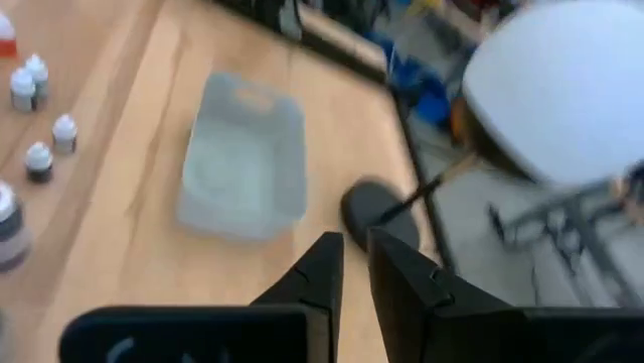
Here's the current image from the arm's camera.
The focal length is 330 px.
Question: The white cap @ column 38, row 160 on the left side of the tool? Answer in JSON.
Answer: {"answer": true}

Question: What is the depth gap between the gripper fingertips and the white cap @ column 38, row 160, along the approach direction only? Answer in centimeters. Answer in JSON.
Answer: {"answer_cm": 18.1}

